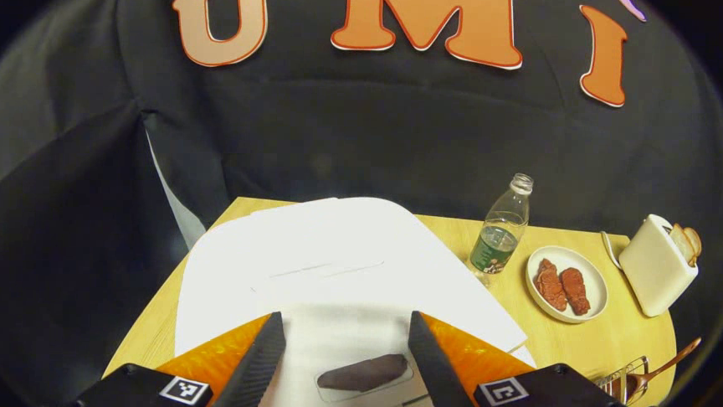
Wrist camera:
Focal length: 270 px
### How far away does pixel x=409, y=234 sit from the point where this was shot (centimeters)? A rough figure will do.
23 cm.

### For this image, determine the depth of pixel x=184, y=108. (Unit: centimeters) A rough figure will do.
62 cm.

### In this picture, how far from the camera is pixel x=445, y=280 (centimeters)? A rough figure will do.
18 cm.

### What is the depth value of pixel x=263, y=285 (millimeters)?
181 mm.

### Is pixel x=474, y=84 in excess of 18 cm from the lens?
Yes.

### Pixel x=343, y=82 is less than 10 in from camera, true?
No.

